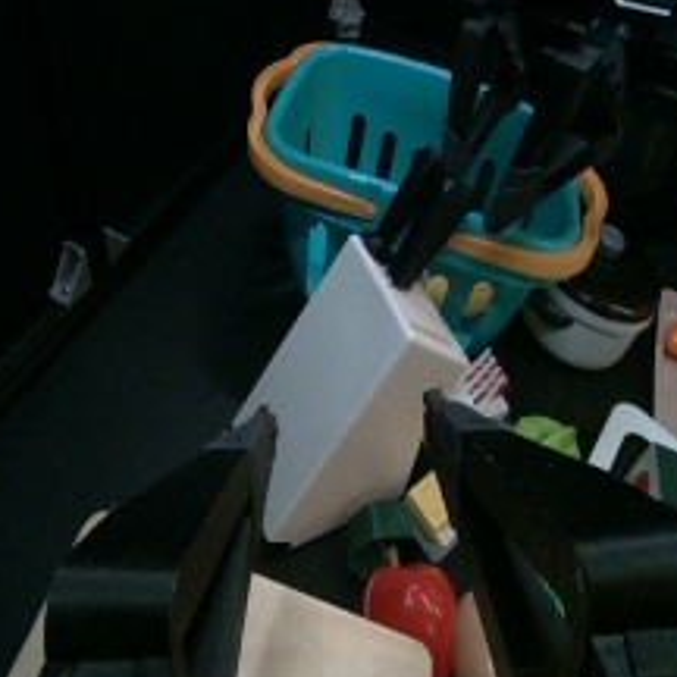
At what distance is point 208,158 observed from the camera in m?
0.503

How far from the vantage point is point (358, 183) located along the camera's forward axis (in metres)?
0.326

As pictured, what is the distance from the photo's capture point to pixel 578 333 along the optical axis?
433 millimetres

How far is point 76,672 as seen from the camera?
0.068 m

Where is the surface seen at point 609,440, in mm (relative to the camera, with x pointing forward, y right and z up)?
(385, 211, -60)

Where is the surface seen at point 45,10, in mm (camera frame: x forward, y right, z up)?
(290, -177, 149)

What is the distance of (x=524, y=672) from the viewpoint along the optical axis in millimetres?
99

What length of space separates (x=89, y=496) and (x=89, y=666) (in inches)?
10.79

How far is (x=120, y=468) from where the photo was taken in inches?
12.72

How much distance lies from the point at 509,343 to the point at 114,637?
43.2cm

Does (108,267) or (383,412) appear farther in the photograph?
(108,267)

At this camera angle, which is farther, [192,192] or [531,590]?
[192,192]

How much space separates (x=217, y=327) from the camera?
1.326ft

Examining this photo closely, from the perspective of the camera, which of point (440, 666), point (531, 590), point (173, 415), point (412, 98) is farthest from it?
point (412, 98)

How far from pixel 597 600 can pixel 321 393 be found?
21.9cm

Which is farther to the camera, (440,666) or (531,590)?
(440,666)

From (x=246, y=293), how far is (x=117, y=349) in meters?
0.112

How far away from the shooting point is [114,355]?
37.1cm

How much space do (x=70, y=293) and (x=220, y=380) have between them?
0.124 m

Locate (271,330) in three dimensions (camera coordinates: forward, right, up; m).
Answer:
(0.414, -0.057, 0.005)

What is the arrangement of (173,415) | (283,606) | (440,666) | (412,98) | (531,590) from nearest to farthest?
1. (531,590)
2. (283,606)
3. (440,666)
4. (173,415)
5. (412,98)

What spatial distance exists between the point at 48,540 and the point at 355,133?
0.360 metres

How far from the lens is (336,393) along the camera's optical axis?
0.907ft
